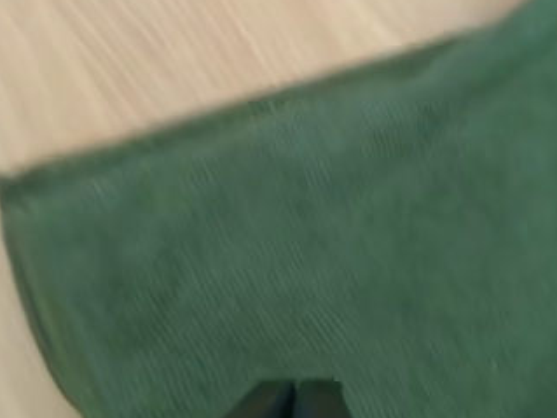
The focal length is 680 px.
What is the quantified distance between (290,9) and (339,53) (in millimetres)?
27

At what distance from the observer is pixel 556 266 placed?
0.248 metres

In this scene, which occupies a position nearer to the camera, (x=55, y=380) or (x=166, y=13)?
(x=55, y=380)

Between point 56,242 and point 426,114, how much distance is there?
0.144 meters

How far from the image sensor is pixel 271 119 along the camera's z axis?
260 mm

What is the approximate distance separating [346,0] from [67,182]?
133mm

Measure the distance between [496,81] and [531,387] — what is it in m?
0.126

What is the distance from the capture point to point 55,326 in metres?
0.227

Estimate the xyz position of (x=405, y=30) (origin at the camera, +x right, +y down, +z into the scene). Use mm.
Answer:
(54, -75, 282)

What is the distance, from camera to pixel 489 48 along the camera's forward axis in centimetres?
28.0

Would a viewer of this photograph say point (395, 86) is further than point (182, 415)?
Yes

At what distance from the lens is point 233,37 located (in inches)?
10.76

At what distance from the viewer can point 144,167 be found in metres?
0.249

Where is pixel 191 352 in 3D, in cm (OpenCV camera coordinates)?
(-2.8, 4.7, 22.6)

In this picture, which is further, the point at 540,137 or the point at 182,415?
the point at 540,137

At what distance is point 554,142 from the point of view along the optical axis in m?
0.267

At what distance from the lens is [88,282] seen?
0.763ft

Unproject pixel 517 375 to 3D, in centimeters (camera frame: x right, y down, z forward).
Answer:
(8.5, 5.9, 23.0)

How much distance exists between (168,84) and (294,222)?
72mm

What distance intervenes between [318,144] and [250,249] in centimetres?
4.9

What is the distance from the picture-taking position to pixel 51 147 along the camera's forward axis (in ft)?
0.821
